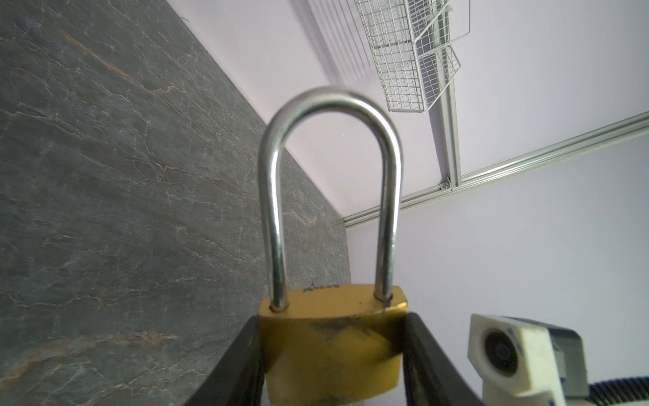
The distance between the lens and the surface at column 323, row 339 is 7.6 centimetres.
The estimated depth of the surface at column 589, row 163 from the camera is 63.2 centimetres.
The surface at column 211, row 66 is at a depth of 40.0 centimetres.
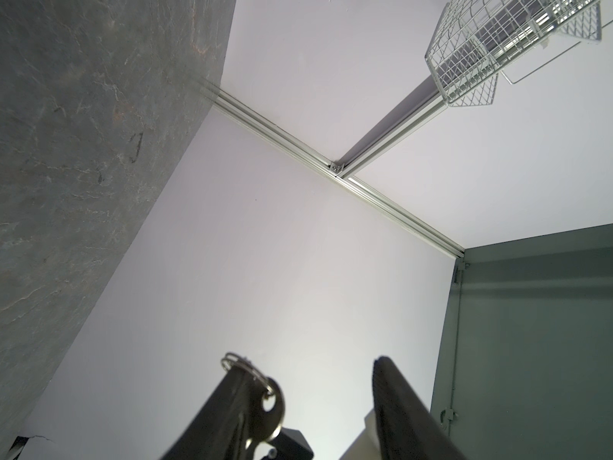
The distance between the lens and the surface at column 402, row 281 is 84.3 centimetres.
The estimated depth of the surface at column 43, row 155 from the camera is 17.7 centimetres.
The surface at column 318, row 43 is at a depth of 47.7 centimetres.
